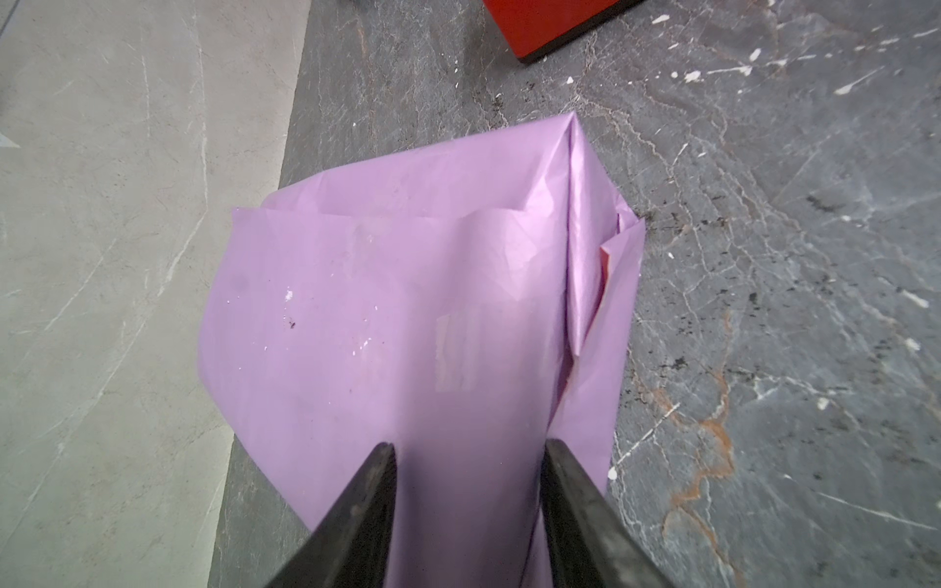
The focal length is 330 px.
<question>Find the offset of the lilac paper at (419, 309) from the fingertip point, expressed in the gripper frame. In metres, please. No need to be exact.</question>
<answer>left 0.01, up 0.03 and forward 0.03</answer>
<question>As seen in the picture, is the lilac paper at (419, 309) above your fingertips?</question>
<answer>yes</answer>
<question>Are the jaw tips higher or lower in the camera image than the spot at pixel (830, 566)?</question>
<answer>higher</answer>
